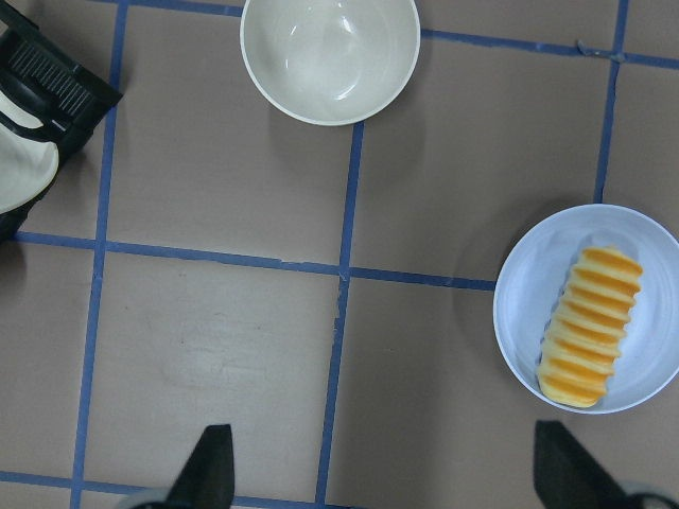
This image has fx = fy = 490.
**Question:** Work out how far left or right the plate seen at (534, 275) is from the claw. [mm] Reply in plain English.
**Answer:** To be in line with the plate seen at (534, 275), the fingertips should slide 174 mm right.

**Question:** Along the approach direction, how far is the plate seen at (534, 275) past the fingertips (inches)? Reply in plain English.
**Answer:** The forward distance from the fingertips along the gripper's axis to the plate seen at (534, 275) is 13.0 in.

